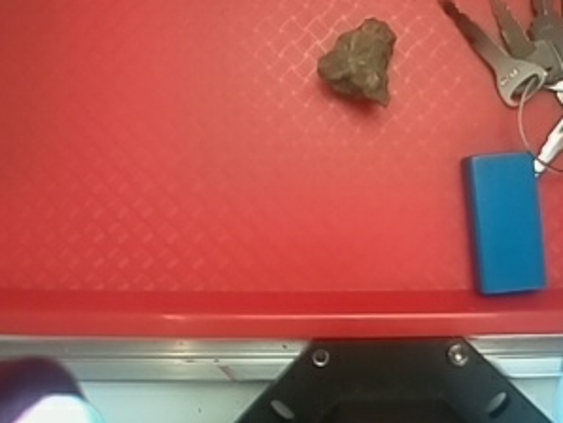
| pixel (93, 38) camera distance | 29 cm |
| keys position in the image | (537, 55) |
| rock position in the image | (359, 61) |
| estimated 3D distance, pixel (505, 318) to the red tray at (144, 282) | 16 cm |
| sensor-to-pixel (452, 382) distance | 26 cm |
